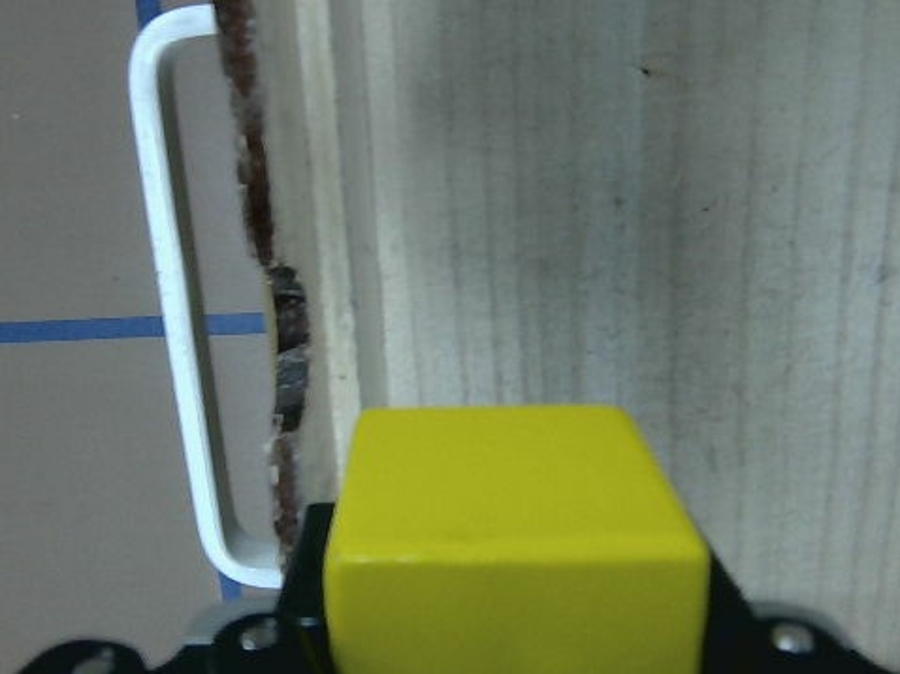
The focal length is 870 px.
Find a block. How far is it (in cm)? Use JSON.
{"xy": [511, 563], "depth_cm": 11.4}
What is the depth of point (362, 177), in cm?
24.8
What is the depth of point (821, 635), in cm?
11.0
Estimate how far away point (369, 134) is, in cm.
24.9
